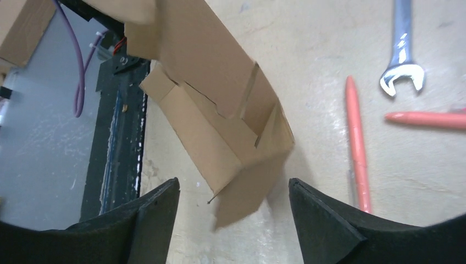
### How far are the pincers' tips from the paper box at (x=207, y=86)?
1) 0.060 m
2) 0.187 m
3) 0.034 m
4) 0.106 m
1) 0.060 m

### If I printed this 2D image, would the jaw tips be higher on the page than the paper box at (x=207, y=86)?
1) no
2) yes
1) no

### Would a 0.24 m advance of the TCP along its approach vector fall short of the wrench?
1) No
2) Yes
1) No

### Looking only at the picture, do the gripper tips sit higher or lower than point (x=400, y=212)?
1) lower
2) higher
2) higher

